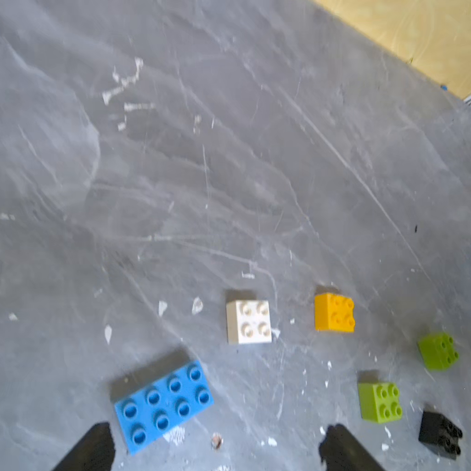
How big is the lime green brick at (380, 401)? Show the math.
Actual span ≈ 3.7 cm
Opposite edges: (359, 404), (398, 399)
Span in the image = √((398 - 359)² + (404 - 399)²) = 39 px
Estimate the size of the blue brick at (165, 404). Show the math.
Actual span ≈ 6.2 cm
Opposite edges: (122, 429), (207, 382)
Span in the image = √((207 - 122)² + (429 - 382)²) = 97 px
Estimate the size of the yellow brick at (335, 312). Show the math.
Actual span ≈ 3.4 cm
Opposite edges: (315, 312), (352, 312)
Span in the image = 352 - 315 = 37 px
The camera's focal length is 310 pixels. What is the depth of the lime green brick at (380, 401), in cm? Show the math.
Depth = focal length × actual span / span in the image = 310 × 3.7 / 39 = 29.4 cm
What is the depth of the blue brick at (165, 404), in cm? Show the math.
Depth = focal length × actual span / span in the image = 310 × 6.2 / 97 = 19.8 cm
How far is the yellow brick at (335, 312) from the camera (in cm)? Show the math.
Depth = focal length × actual span / span in the image = 310 × 3.4 / 37 = 28.5 cm
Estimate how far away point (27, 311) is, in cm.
20.2
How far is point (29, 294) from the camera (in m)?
0.205
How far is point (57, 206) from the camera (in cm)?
22.4
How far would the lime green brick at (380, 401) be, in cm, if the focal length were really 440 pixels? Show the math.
Depth = focal length × actual span / span in the image = 440 × 3.7 / 39 = 41.7 cm
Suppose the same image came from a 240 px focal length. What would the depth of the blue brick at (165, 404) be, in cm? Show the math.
Depth = focal length × actual span / span in the image = 240 × 6.2 / 97 = 15.3 cm
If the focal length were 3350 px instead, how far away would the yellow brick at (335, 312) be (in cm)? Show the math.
Depth = focal length × actual span / span in the image = 3350 × 3.4 / 37 = 307.8 cm
